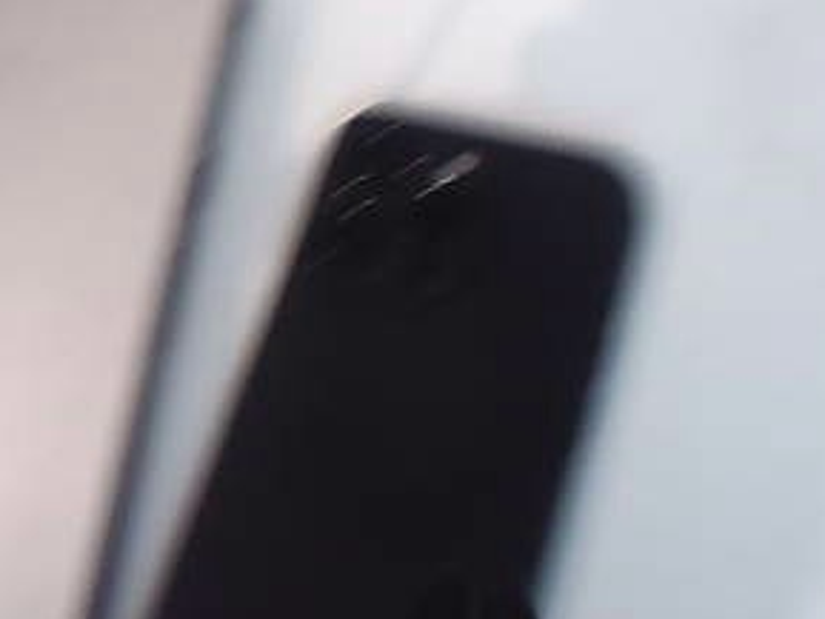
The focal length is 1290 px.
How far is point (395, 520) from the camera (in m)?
0.28
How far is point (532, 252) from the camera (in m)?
0.30
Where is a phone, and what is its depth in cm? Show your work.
Position in the image: (406, 415)
Endpoints: (225, 433), (540, 554)
Apparent span = √((540 - 225)² + (554 - 433)²) = 337 px
Actual span ≈ 7.6 cm
Distance from the camera = focal length · actual span / apparent span = 1290 · 7.6 / 337 = 29.1 cm
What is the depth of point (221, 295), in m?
0.31
